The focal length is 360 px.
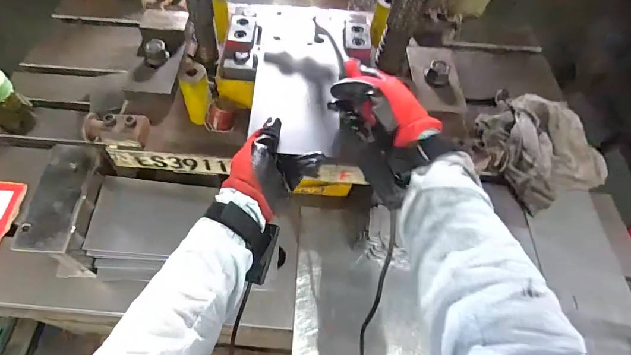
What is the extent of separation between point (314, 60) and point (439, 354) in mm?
419

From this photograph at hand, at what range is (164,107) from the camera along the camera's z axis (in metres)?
0.547

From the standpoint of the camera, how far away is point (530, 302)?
0.290m

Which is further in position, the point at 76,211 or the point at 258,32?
the point at 258,32

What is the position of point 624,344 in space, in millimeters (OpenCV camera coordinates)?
(458, 249, 603)

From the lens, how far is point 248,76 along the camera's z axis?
51.6 cm

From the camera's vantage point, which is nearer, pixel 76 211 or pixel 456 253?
pixel 456 253

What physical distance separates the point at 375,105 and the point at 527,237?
47.0cm

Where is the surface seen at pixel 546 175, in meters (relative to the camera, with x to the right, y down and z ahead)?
(0.414, -0.005, 0.698)

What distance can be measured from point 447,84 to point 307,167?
0.337 meters

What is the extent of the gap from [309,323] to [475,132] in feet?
1.671

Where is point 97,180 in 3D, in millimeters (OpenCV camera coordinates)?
(-337, 4, 512)

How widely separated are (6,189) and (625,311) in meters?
1.057

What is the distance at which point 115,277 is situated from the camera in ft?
1.795

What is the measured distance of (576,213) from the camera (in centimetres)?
69.2

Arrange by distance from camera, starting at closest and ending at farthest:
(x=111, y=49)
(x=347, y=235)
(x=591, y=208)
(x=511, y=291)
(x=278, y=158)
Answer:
(x=511, y=291) < (x=278, y=158) < (x=347, y=235) < (x=591, y=208) < (x=111, y=49)

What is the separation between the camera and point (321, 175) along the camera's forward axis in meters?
0.566

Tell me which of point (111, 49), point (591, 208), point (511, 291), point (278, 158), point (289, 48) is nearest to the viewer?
point (511, 291)

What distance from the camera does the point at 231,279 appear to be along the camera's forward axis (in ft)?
1.123

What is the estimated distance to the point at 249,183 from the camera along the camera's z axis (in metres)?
0.386

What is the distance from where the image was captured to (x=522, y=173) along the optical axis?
2.333 feet

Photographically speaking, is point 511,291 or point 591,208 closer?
point 511,291

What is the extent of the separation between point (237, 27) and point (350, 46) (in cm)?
18.2
